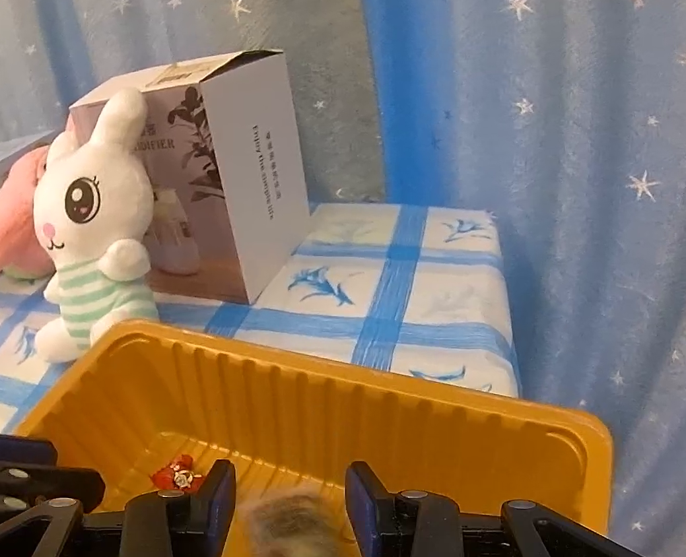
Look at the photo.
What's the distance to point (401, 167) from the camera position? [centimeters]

Roughly 53.6 centimeters.

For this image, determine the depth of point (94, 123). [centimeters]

34.2 centimeters, roughly.

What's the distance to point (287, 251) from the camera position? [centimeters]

It's 45.1 centimeters away.

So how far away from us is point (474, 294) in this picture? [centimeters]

Looks like 38.5 centimeters.

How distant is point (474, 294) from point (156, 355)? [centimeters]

They're about 24.3 centimeters apart.

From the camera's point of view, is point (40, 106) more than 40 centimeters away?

yep

